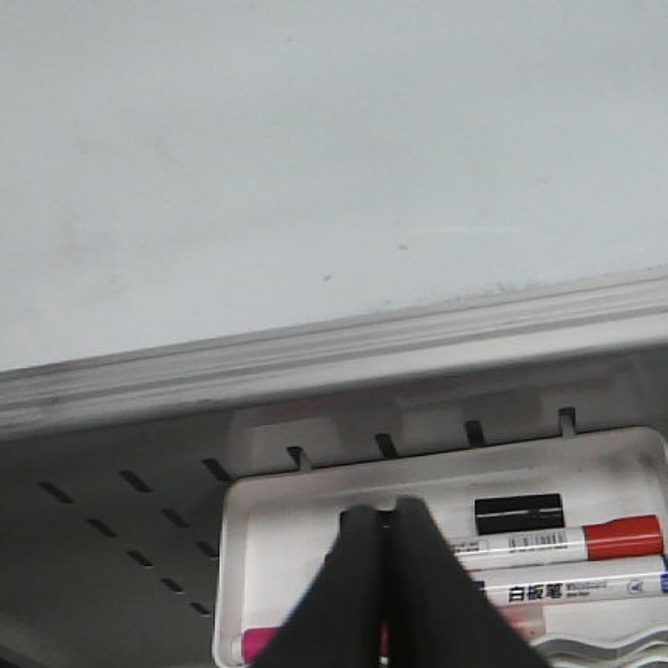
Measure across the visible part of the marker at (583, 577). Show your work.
Actual size ≈ 1.4 cm
Edge pixels: (582, 563), (585, 600)
Apparent size = √((585 − 582)² + (600 − 563)²) = 37 px
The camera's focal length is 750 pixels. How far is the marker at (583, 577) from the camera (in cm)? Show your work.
Distance from the camera = focal length × actual size ÷ apparent size = 750 × 1.4 ÷ 37 = 28.4 cm
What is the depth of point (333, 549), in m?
0.10
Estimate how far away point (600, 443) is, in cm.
33.4
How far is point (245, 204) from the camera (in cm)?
20.0
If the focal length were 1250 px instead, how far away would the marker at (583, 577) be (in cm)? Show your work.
Distance from the camera = focal length × actual size ÷ apparent size = 1250 × 1.4 ÷ 37 = 47.3 cm
